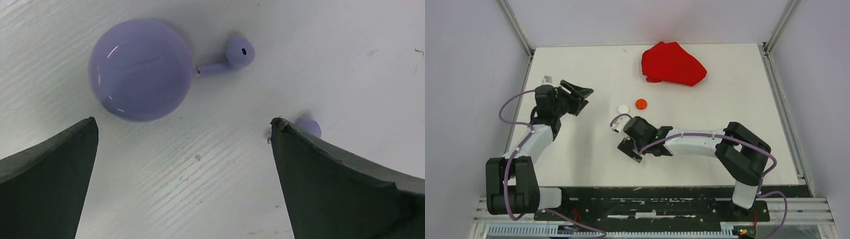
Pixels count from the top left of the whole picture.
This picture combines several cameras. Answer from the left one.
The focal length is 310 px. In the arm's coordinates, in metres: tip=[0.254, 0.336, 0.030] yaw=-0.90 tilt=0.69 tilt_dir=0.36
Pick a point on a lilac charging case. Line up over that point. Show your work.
Lilac charging case: at (142, 70)
Where the gripper would land: (175, 111)
Error right in the picture ≈ -0.019 m
Error up in the picture ≈ 0.028 m
Picture right, in the arm's axes = (cos(yaw), sin(yaw)) = (cos(-0.90), sin(-0.90)) = (0.622, -0.783)
Picture up, in the arm's axes = (-sin(yaw), cos(yaw)) = (0.783, 0.622)
Move = error right × picture right + error up × picture up = -0.019 × (0.622, -0.783) + 0.028 × (0.783, 0.622) = (0.010, 0.032) m
New position = tip + move = (0.254, 0.336) + (0.010, 0.032) = (0.264, 0.368) m
Distance to move = √(0.010² + 0.032²) = 0.034 m
Lined up already (within 0.02 m)? 0.034 ≥ 0.02, so no
